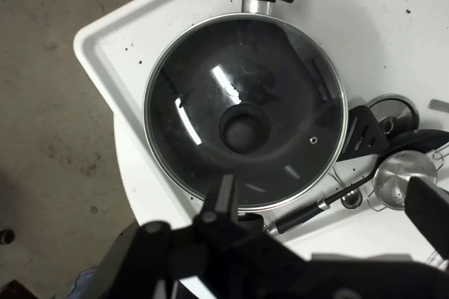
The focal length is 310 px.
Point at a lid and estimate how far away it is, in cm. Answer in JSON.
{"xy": [216, 83], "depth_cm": 43.5}
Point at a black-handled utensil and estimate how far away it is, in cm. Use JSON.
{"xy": [421, 141], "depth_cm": 43.0}
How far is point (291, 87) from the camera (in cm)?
41.3
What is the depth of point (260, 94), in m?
0.432
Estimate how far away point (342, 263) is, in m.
0.096
